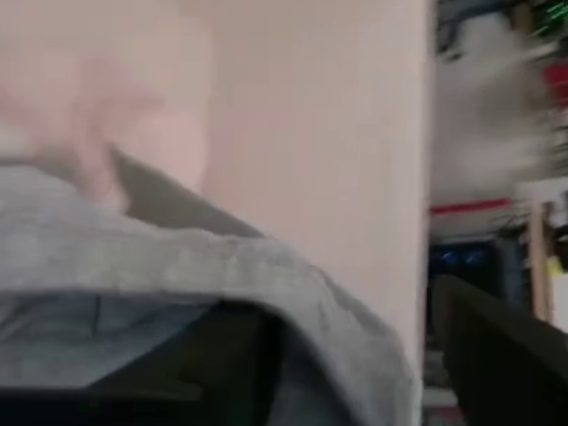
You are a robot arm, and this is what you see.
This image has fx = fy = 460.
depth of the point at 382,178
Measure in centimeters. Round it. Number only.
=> 33
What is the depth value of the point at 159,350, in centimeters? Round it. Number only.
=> 7
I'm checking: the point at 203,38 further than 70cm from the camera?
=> nope
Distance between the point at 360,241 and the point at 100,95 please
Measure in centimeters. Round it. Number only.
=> 21
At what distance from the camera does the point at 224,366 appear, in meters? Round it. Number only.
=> 0.07
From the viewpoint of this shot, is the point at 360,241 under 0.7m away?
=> yep
